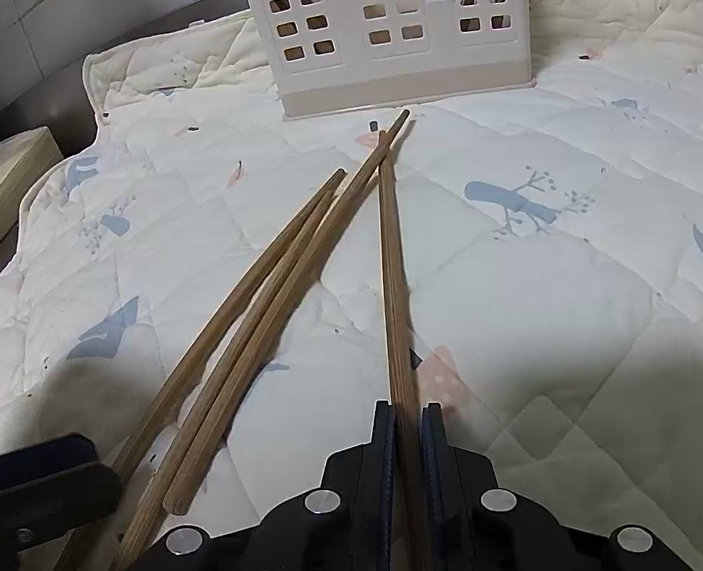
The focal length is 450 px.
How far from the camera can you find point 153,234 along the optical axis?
255 mm

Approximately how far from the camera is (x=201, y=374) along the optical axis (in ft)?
0.541

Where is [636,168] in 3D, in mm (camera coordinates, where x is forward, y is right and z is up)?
(190, 145, 63)

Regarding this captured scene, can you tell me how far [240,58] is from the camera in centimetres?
39.1

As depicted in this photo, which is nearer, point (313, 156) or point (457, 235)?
point (457, 235)

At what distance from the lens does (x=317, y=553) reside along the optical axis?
0.224ft

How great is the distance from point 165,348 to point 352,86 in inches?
8.63

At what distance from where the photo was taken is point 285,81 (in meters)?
0.302

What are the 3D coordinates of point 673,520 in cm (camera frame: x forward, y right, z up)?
(8.2, 8.4, -6.2)

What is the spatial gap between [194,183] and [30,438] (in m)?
0.194

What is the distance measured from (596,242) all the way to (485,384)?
81 millimetres

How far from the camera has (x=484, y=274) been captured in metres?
0.165

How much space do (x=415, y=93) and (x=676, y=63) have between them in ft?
0.821

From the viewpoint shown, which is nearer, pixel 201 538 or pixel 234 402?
pixel 201 538

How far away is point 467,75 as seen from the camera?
28.3 centimetres

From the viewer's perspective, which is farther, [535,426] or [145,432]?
[145,432]

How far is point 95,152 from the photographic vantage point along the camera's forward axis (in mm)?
393

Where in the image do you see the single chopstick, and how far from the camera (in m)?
(395, 290), 0.163 m
